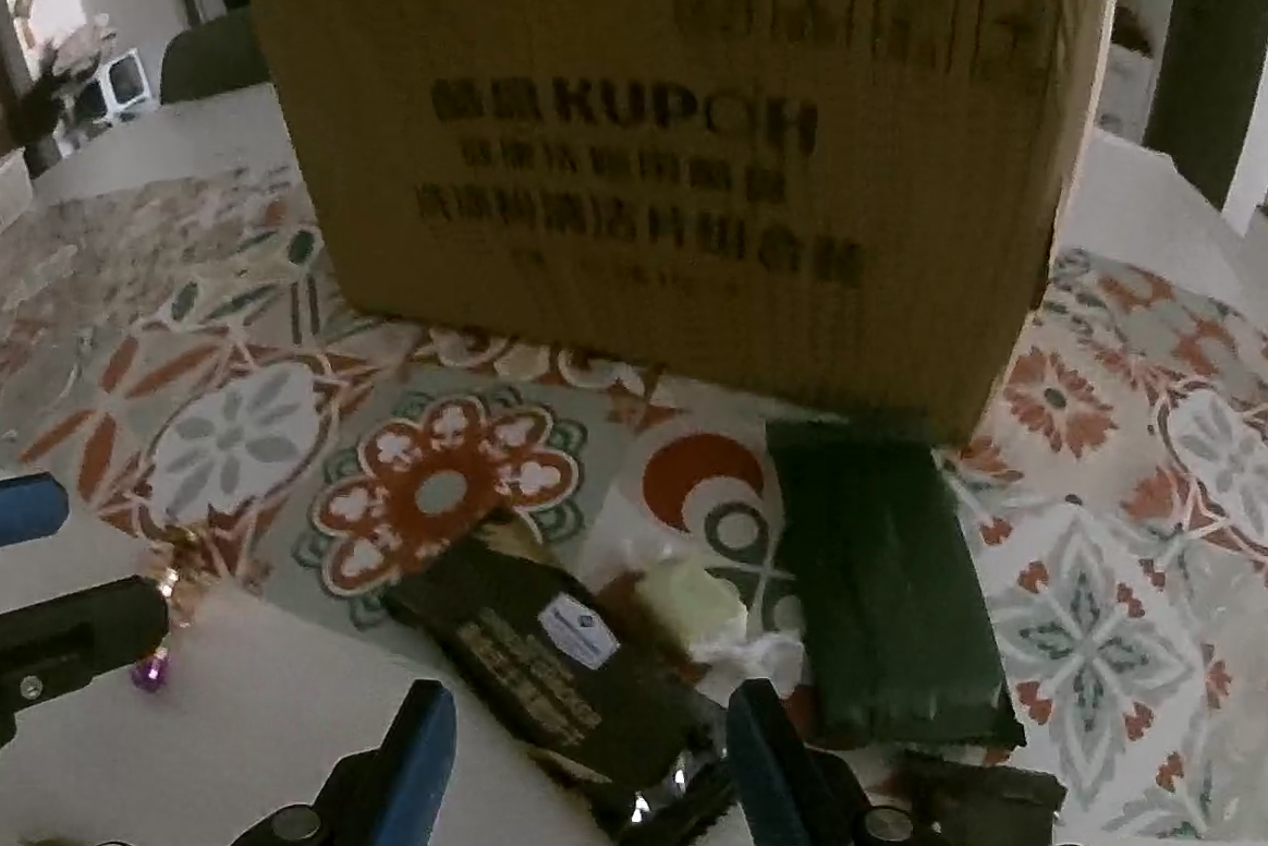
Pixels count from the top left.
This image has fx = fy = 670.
1. Would you need to add to the dark green packet at pixel [898, 630]'s x-coordinate to reach the centre's x?
(1) yes
(2) no
2
2. Seen from the camera, does reaching the dark green packet at pixel [898, 630] from its right put the hand between the black cheese cracker packet at pixel [595, 704] and the dark green packet at pixel [898, 630]?
(1) yes
(2) no
2
